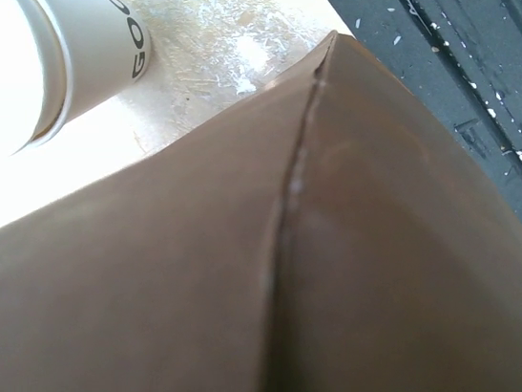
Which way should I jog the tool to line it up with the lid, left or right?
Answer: left
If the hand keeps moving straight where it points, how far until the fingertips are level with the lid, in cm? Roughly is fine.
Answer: 5
